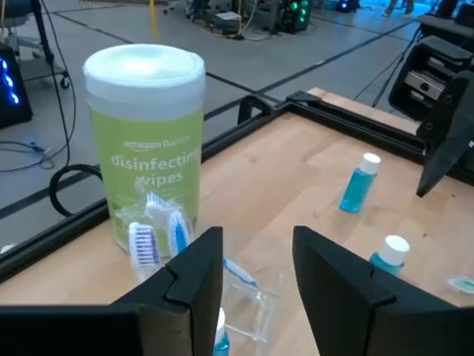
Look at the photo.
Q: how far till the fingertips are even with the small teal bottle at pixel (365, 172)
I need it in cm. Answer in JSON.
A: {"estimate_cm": 31.1}
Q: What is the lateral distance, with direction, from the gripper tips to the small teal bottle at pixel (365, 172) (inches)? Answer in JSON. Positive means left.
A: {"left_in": -6.9}
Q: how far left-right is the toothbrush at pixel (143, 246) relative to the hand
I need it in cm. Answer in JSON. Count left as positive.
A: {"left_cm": 6.2}
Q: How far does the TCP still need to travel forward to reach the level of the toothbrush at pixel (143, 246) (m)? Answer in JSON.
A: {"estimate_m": 0.077}
